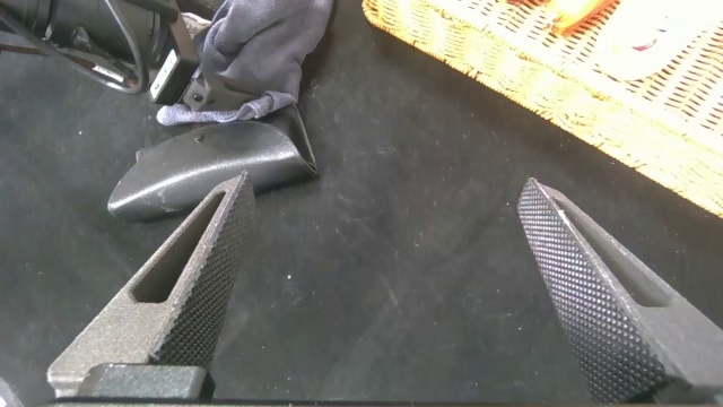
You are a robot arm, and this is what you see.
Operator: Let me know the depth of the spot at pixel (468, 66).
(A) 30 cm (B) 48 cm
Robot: (A) 30 cm
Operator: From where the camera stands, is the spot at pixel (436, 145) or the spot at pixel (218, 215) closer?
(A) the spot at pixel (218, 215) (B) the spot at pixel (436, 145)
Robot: (A) the spot at pixel (218, 215)
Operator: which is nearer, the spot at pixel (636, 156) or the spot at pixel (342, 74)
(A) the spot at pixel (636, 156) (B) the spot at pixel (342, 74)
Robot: (A) the spot at pixel (636, 156)
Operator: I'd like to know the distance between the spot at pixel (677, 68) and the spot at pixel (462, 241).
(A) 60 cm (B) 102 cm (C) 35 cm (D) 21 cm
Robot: (D) 21 cm
